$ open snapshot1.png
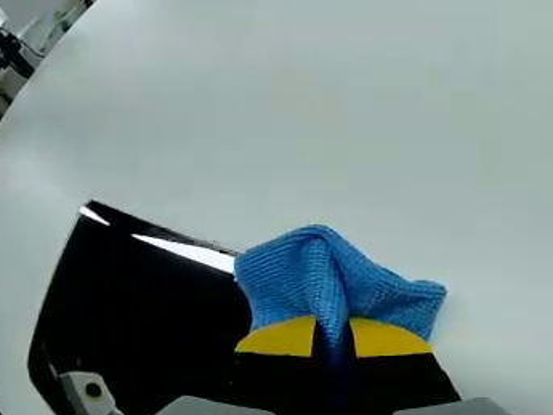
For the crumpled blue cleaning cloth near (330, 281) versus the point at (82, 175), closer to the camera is the crumpled blue cleaning cloth near (330, 281).
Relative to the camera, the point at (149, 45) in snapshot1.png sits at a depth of 13 in.
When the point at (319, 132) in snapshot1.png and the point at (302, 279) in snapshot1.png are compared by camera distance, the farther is the point at (319, 132) in snapshot1.png.
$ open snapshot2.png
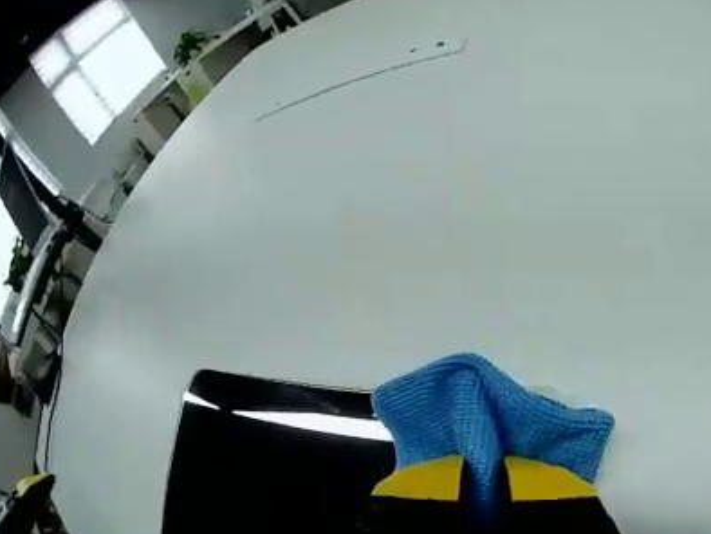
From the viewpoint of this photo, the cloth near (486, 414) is 4 in away.
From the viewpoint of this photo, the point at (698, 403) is 4 in away.
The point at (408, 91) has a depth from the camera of 13 in.
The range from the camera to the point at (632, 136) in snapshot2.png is 7 in.
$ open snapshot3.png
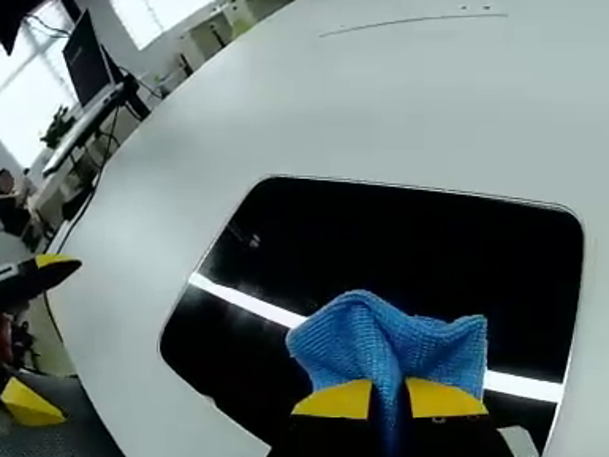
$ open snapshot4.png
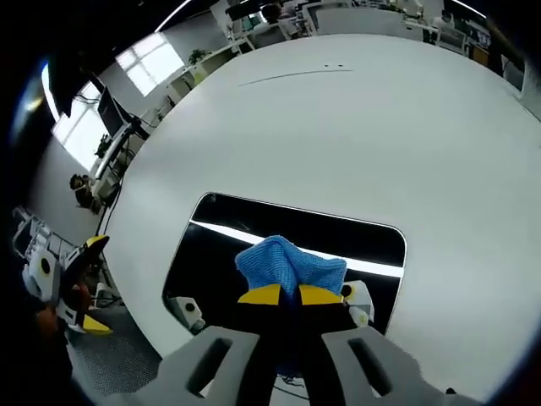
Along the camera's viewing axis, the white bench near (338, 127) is 8 in out.
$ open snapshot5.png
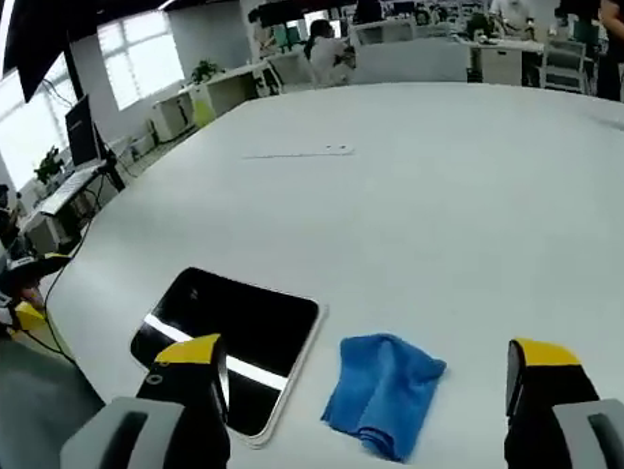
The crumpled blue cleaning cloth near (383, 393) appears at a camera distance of 7 in.
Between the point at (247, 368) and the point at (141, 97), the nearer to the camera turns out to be the point at (247, 368).
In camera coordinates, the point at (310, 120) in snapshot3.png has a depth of 12 in.
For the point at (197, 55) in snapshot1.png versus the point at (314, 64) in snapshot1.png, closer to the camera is the point at (314, 64) in snapshot1.png.
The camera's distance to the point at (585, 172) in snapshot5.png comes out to 13 in.
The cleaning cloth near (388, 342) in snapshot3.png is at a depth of 4 in.
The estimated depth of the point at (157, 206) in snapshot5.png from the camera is 24 in.
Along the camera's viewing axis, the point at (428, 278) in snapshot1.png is 5 in out.
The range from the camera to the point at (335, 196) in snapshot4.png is 6 in.
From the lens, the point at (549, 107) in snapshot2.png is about 9 in away.
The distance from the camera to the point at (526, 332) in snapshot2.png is 6 in.
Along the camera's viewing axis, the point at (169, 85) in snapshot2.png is 142 in out.
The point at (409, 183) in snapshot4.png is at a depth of 6 in.
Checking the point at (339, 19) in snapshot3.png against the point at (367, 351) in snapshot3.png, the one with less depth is the point at (367, 351) in snapshot3.png.
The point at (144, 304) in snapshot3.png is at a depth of 10 in.
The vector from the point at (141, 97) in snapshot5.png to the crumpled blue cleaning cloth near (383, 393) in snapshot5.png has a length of 209 in.
